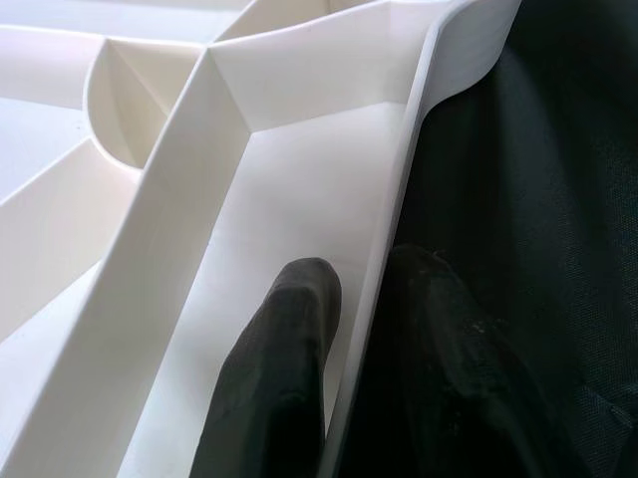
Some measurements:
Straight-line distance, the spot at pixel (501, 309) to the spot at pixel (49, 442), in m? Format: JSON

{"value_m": 0.104}

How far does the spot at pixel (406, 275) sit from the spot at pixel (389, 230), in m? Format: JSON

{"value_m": 0.009}

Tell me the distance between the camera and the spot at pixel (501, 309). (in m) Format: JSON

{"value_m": 0.099}

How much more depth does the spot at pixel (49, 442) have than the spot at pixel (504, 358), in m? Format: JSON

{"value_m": 0.022}

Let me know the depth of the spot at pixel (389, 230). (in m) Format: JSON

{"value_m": 0.081}

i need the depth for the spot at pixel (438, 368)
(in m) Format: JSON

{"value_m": 0.061}

